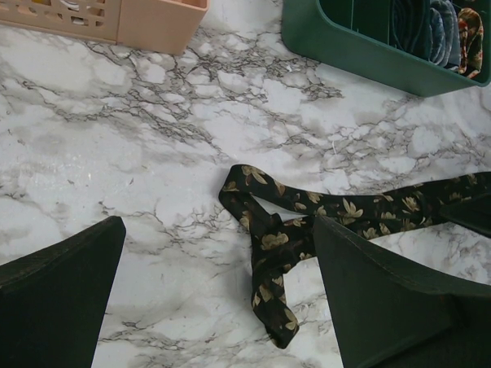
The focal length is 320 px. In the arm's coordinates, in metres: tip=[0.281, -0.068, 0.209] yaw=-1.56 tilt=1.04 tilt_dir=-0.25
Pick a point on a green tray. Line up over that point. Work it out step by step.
Green tray: at (320, 15)
Going straight down, the gripper lands at: (148, 221)
Gap right in the image ≈ 0.151 m
Gap up in the image ≈ 0.211 m
Image right, in the arm's axes = (cos(yaw), sin(yaw)) = (cos(-1.56), sin(-1.56)) = (0.011, -1.000)
Image up, in the arm's axes = (-sin(yaw), cos(yaw)) = (1.000, 0.011)
Move = gap right * image right + gap up * image up = 0.151 * (0.011, -1.000) + 0.211 * (1.000, 0.011) = (0.213, -0.149) m
New position = tip + move = (0.281, -0.068) + (0.213, -0.149) = (0.494, -0.217) m
Length of the move = sqrt(0.213^2 + (-0.149)^2) = 0.260 m
Already lined up (within 0.02 m)? 0.260 >= 0.02, so no
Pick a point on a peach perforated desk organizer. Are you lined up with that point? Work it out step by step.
Peach perforated desk organizer: at (108, 12)
Going straight down, the gripper lands at: (148, 221)
Gap right in the image ≈ -0.050 m
Gap up in the image ≈ 0.179 m
Image right, in the arm's axes = (cos(yaw), sin(yaw)) = (cos(-1.56), sin(-1.56)) = (0.011, -1.000)
Image up, in the arm's axes = (-sin(yaw), cos(yaw)) = (1.000, 0.011)
Move = gap right * image right + gap up * image up = -0.050 * (0.011, -1.000) + 0.179 * (1.000, 0.011) = (0.178, 0.052) m
New position = tip + move = (0.281, -0.068) + (0.178, 0.052) = (0.459, -0.016) m
Length of the move = sqrt(0.178^2 + 0.052^2) = 0.185 m
Lined up (within 0.02 m)? 0.185 >= 0.02, so no
